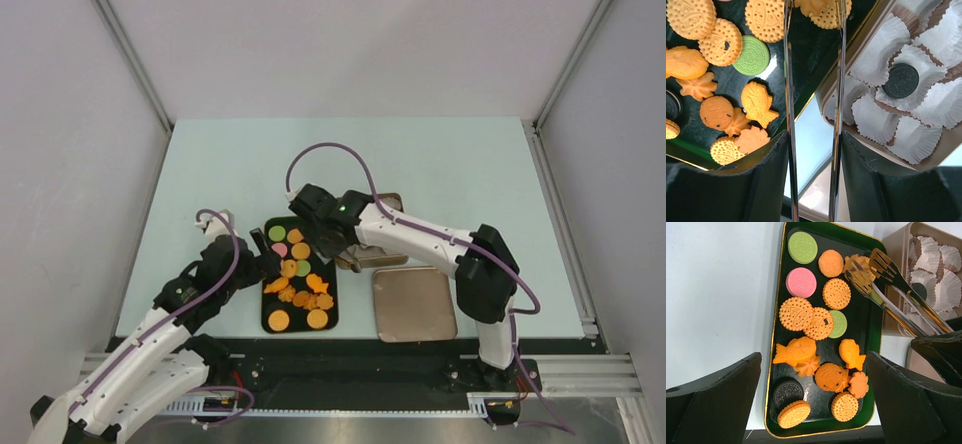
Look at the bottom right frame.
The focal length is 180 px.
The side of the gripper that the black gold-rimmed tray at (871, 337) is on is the right.
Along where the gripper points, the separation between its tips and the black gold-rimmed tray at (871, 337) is 12 centimeters.
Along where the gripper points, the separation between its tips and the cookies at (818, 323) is 10 centimeters.
